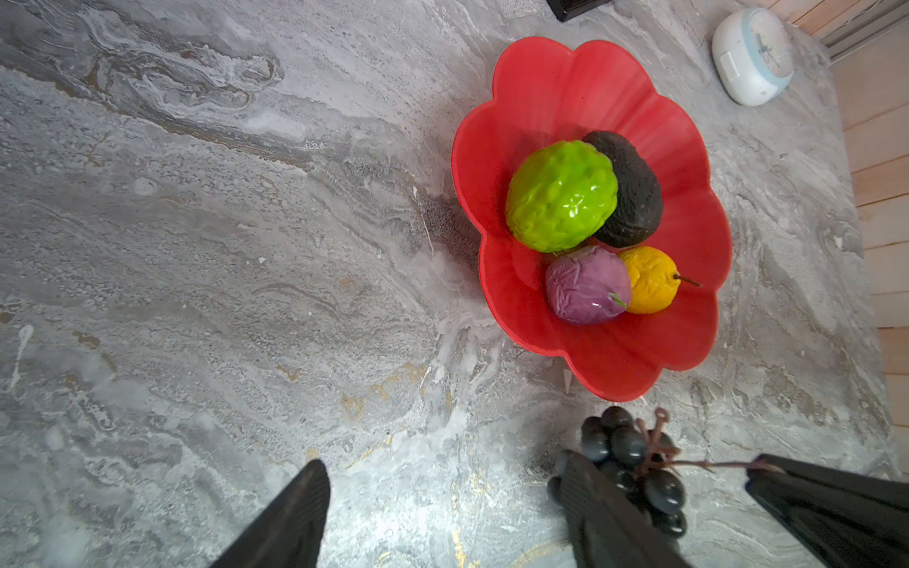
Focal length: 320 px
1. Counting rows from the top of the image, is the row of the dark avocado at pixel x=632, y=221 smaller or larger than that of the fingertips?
Smaller
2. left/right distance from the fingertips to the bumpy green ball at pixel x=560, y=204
Right: 73 mm
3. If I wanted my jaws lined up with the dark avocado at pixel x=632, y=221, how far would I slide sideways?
Right: 139 mm
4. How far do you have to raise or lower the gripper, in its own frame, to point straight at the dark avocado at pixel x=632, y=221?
Up: 26 mm
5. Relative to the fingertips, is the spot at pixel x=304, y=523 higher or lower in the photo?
Lower
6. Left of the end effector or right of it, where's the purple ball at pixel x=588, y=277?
Right
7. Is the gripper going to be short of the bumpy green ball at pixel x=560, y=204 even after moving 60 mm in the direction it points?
Yes
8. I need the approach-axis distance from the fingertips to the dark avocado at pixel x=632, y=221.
Around 166 mm
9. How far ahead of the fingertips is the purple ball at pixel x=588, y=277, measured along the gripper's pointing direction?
Around 132 mm
